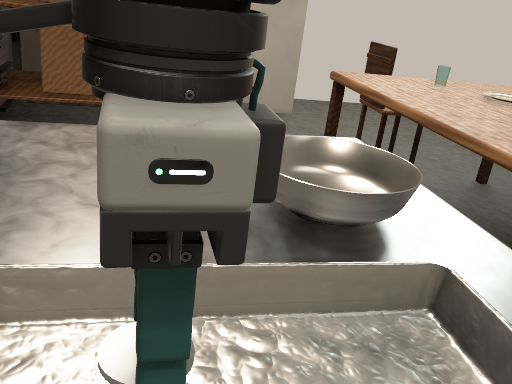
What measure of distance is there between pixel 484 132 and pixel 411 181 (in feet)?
4.803

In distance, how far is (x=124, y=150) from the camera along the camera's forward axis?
0.137m

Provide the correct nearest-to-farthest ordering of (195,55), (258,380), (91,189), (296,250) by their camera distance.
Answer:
(195,55) → (258,380) → (296,250) → (91,189)

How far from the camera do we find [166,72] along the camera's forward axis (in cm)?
15.6

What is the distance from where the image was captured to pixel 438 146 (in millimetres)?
4851

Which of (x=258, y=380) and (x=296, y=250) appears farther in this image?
(x=296, y=250)

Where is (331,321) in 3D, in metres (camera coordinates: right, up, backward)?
(0.077, -0.132, -0.495)

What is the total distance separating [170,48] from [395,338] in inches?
16.36

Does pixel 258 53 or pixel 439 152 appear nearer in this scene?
pixel 439 152

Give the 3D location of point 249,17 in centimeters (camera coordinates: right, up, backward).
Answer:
(-0.2, 5.7, -15.8)

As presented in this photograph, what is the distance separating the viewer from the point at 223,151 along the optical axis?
144mm

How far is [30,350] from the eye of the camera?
0.409m

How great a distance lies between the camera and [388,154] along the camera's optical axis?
829 millimetres

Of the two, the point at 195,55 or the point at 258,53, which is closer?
the point at 195,55

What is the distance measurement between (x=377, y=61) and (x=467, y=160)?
1.412 metres

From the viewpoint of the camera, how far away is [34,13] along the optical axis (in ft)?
0.562

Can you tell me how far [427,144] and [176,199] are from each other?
5.064 metres

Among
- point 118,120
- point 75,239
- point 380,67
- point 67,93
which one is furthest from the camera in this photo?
point 380,67

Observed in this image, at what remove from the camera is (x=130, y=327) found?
0.817 ft

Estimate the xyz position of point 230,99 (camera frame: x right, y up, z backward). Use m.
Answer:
(-0.009, 0.032, -0.169)

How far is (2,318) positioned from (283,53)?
196.76 inches

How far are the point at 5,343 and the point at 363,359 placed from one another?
0.316m

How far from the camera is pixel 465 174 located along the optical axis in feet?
13.400
